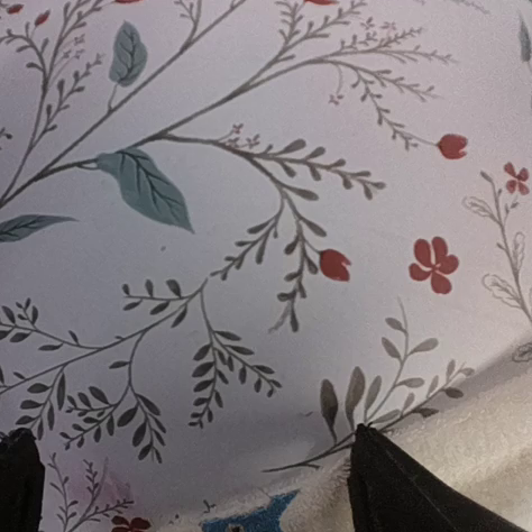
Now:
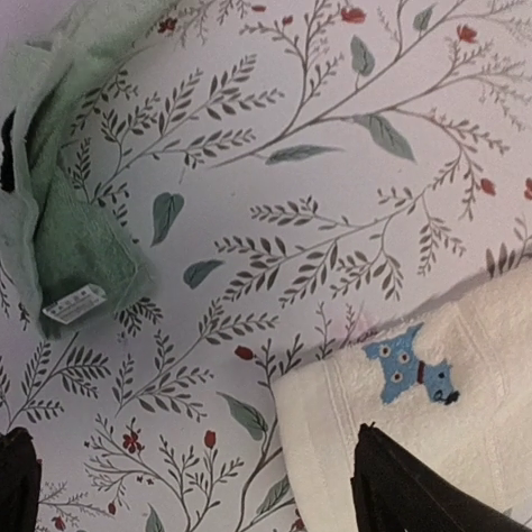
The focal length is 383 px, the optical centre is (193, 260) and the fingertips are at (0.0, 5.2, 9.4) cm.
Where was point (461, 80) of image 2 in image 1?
[298, 68]
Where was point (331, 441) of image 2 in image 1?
out of view
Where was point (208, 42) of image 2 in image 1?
out of view
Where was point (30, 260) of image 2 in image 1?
out of view
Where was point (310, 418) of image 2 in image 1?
out of view
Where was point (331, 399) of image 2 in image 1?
out of view
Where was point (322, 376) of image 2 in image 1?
out of view
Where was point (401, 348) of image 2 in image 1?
out of view
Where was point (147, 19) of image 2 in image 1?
out of view
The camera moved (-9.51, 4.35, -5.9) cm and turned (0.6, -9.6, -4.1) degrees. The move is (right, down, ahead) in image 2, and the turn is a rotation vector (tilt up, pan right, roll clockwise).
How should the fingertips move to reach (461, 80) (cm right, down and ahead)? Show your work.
Match in image 1: (298, 68)
Lens distortion: too large to triangulate
Depth ≈ 16.4 cm
Right of the camera ≈ 15.2 cm
Down from the camera ≈ -10.2 cm
From the fingertips = (right, down, depth) - fingertips = (15.2, -10.2, 16.4) - (0.0, 5.2, 9.4) = (15.2, -15.4, 7.0) cm
Between the fingers? no
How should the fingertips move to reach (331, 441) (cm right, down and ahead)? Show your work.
Match in image 1: out of view, so can't triangulate
Depth ≈ 14.6 cm
Right of the camera ≈ 6.0 cm
Down from the camera ≈ 7.8 cm
From the fingertips = (right, down, depth) - fingertips = (6.0, 7.8, 14.6) - (0.0, 5.2, 9.4) = (6.0, 2.6, 5.2) cm
Between the fingers? no
